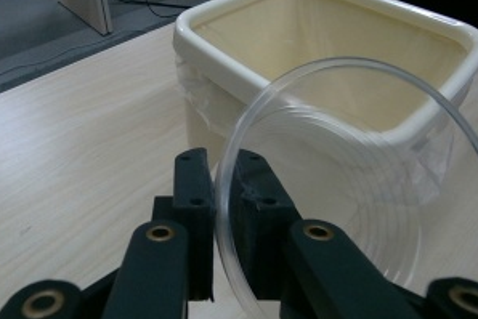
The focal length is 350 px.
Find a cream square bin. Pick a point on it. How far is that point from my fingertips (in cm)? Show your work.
Where the fingertips would meet: pixel (222, 175), depth ≈ 11.2 cm
Cream square bin: pixel (300, 18), depth ≈ 30.5 cm
Ahead = object depth - fingertip depth = 30.5 - 11.2 = 19.3 cm
Right of the fingertips ≈ 8.8 cm
Down from the fingertips ≈ -12.7 cm
Straight-line distance = √(ahead² + right² + down²) = √(19.3² + 8.8² + (-12.7)²) = 24.7 cm
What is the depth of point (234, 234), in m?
0.09
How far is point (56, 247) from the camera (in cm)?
28.2
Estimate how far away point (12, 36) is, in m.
1.84
